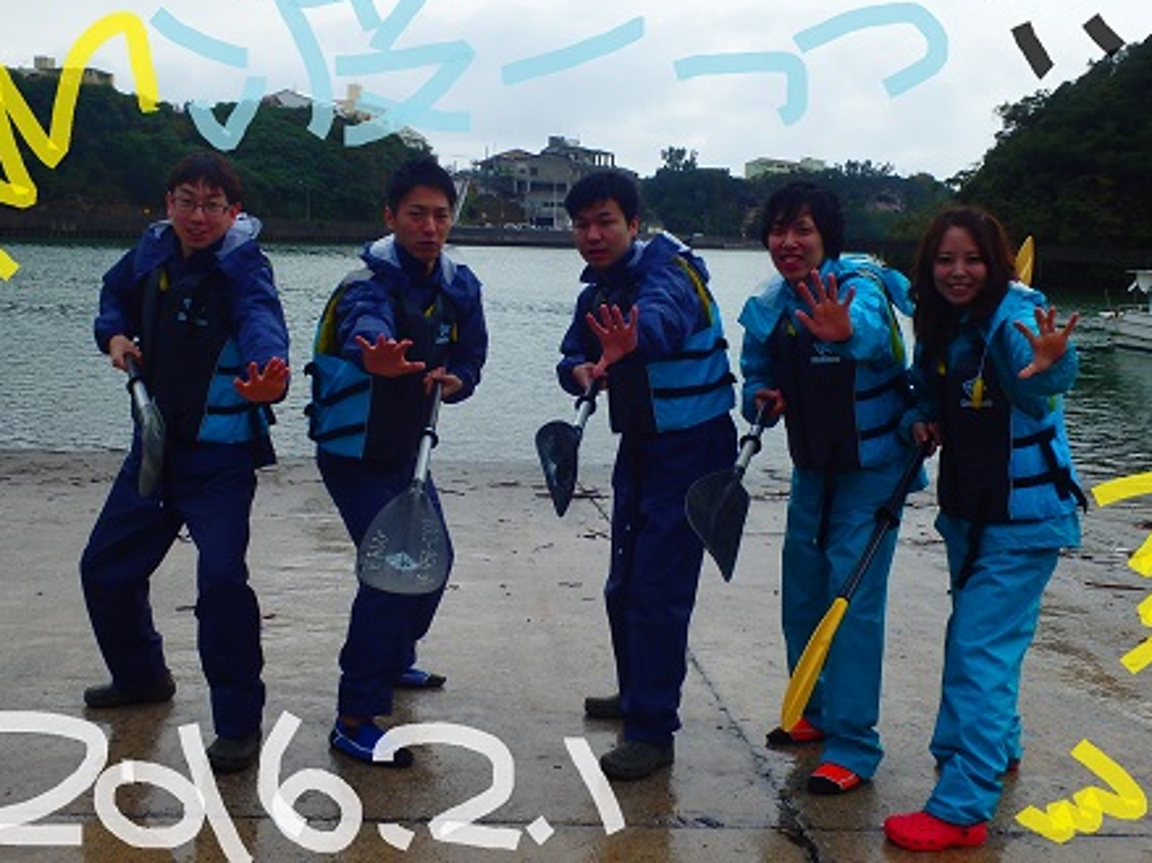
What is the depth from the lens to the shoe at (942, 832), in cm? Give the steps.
Edges: (883, 831), (988, 831)
True size across the view ≈ 25.9 cm
Size in the image = 988 - 883 = 105 px
Focal length ≈ 1290 px
Distance from the camera = focal length × true size / size in the image = 1290 × 25.9 / 105 = 318.2 cm
